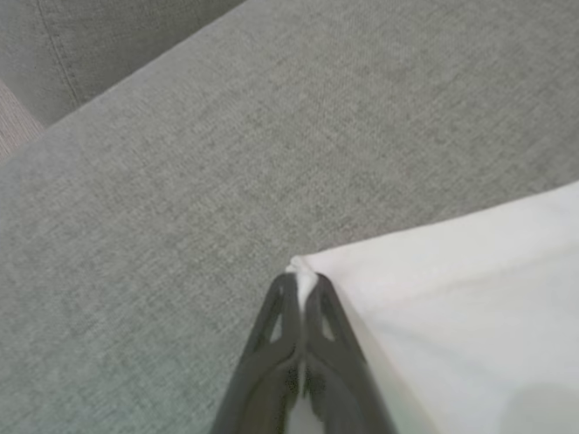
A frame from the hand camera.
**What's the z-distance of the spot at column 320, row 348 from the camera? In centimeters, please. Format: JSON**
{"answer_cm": 7.7}

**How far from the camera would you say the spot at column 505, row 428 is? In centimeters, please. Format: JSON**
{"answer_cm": 8.6}

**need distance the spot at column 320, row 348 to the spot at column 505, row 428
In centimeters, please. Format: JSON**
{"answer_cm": 4.7}

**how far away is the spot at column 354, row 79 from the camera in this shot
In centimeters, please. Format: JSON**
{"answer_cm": 13.0}

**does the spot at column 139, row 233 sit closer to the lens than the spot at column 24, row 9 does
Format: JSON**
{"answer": true}

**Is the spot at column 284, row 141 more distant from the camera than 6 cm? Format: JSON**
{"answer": true}

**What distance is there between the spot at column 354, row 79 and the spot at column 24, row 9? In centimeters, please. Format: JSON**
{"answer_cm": 19.8}

